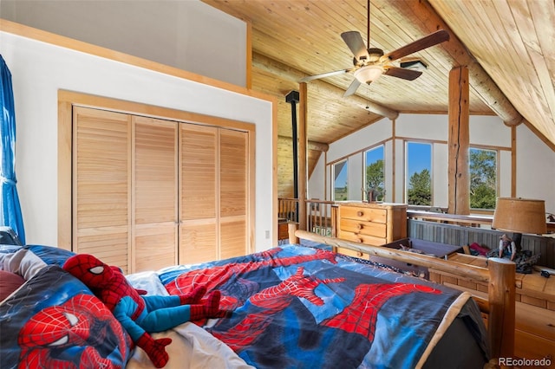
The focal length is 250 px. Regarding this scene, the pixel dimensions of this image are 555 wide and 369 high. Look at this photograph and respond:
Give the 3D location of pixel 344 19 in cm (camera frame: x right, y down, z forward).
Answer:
(81, -200, 305)

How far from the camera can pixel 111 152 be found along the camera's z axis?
2344mm

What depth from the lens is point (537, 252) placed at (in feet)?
7.09

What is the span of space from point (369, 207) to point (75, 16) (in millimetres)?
3729

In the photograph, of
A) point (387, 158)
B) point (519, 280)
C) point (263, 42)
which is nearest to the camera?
point (519, 280)

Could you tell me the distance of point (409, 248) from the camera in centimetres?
289

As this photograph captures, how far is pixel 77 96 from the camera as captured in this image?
85.9 inches

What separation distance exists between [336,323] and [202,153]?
2351 mm

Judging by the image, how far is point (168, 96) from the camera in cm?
267

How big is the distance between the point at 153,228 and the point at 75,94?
1.38m

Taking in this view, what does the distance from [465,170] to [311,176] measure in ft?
20.0

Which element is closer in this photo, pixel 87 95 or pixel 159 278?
pixel 159 278

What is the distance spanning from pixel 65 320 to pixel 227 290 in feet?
2.61

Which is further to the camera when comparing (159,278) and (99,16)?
(99,16)

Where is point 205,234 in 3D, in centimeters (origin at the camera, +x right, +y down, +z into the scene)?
(-83, 58, 293)

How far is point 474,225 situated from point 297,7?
3.36 m

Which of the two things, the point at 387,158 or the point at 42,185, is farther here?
the point at 387,158

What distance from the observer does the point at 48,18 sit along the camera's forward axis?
215 cm

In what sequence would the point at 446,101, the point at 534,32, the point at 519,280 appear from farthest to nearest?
the point at 446,101 > the point at 519,280 > the point at 534,32

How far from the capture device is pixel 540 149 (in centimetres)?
486

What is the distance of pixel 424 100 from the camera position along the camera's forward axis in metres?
5.43

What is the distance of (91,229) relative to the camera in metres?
2.25

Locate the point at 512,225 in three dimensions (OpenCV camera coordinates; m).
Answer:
(1.78, 0.31, 1.91)
